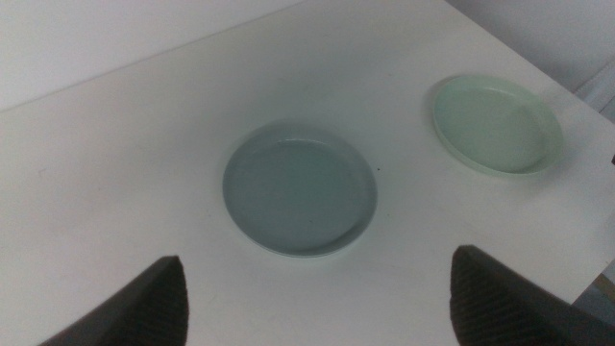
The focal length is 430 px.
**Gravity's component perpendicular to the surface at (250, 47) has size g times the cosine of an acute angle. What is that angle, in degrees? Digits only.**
0

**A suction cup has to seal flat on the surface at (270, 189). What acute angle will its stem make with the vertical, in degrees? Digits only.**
1

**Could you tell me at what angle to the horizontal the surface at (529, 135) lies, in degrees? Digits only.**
0

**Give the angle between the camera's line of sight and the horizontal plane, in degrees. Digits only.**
53

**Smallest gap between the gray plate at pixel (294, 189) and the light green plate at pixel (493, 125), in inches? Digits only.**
4.8

